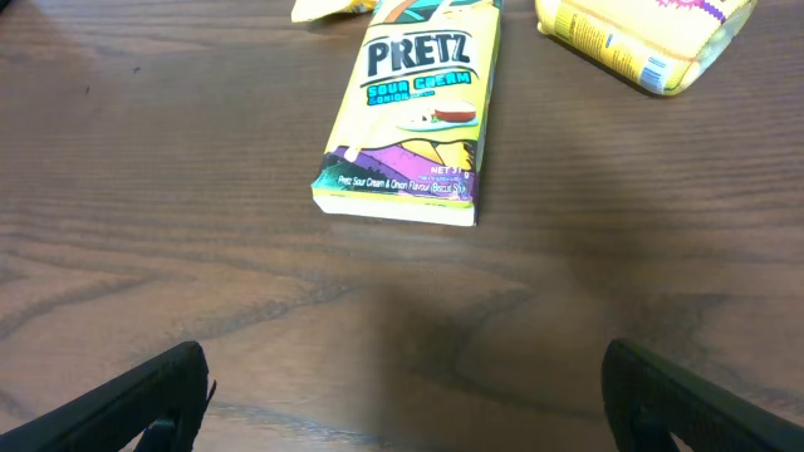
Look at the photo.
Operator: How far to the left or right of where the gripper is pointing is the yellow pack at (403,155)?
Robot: Right: 0.2 centimetres.
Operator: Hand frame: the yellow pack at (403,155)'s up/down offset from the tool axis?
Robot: Up: 2.2 centimetres.
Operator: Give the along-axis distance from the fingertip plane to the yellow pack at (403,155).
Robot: 11.3 centimetres.
